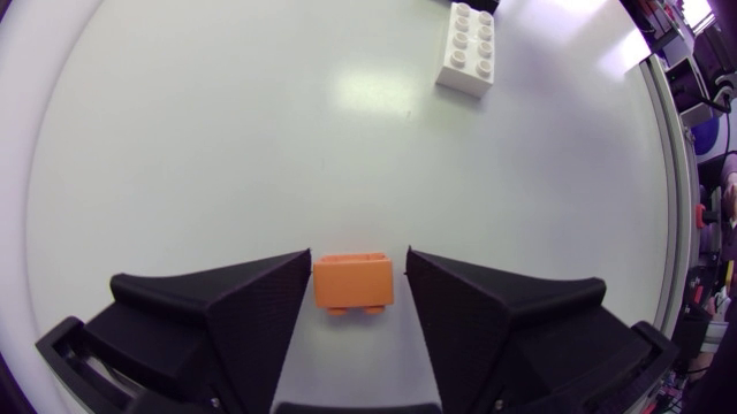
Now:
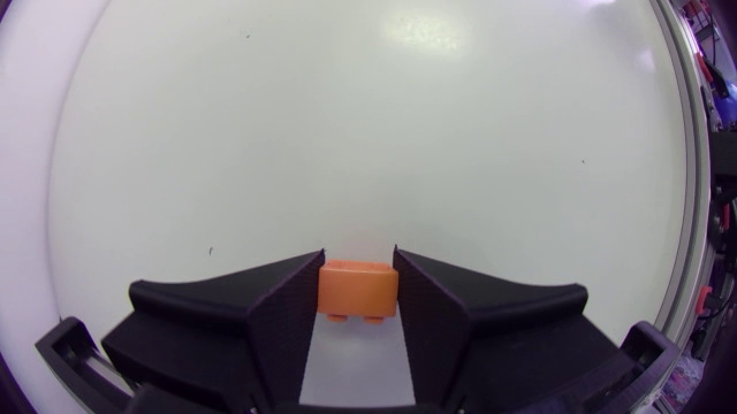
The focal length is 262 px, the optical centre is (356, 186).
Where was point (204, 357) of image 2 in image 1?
on the gripper
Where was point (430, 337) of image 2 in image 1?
on the gripper
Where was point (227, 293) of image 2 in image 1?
on the gripper
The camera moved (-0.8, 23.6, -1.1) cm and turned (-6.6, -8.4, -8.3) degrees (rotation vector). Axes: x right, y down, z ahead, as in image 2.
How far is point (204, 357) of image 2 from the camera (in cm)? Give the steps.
In image 1: it moves with the camera, so can't triangulate
Depth by eye ~ 3.6 cm
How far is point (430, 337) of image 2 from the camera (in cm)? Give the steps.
In image 1: it moves with the camera, so can't triangulate
Depth by eye ~ 6.2 cm
